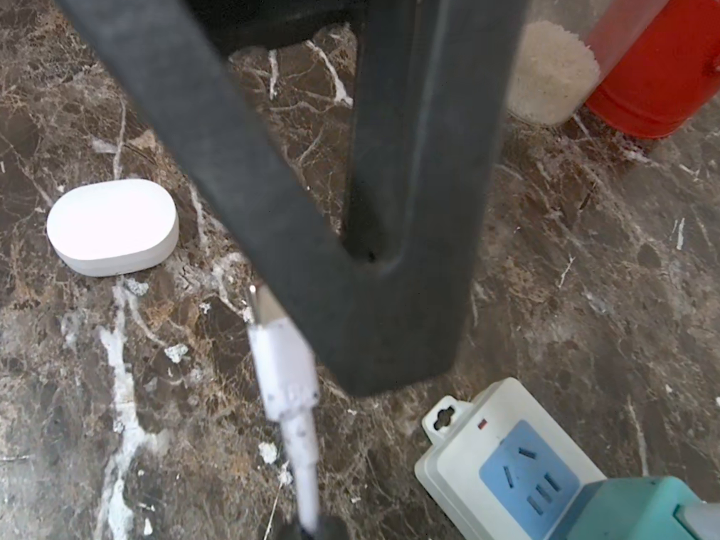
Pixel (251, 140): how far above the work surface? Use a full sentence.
Measured up from the work surface, pixel (251, 140) is at 7.6 inches.

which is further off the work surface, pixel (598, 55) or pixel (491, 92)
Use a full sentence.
Of pixel (598, 55) and pixel (491, 92), pixel (491, 92) is higher.

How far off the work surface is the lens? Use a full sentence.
The lens's height over the work surface is 9.2 inches.

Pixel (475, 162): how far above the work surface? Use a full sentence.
Pixel (475, 162) is 7.6 inches above the work surface.

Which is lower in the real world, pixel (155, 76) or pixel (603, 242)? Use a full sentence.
Of pixel (155, 76) and pixel (603, 242), pixel (603, 242) is lower.

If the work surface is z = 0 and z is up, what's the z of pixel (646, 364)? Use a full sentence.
Measured up from the work surface, pixel (646, 364) is at 0.0 inches.

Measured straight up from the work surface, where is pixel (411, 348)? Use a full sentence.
Pixel (411, 348) is 7.0 inches above the work surface.

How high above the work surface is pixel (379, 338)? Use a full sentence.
Pixel (379, 338) is 7.1 inches above the work surface.

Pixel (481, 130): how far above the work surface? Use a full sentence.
Relative to the work surface, the height of pixel (481, 130) is 7.7 inches.

